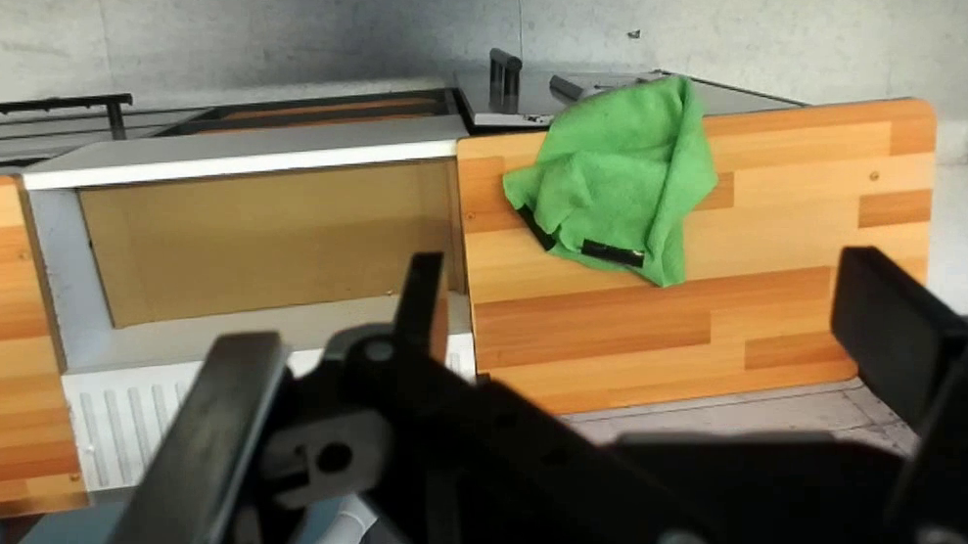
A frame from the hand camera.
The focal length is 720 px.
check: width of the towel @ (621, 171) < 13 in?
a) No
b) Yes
b
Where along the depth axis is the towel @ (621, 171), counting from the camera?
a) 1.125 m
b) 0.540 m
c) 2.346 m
b
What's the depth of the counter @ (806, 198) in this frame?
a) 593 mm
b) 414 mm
a
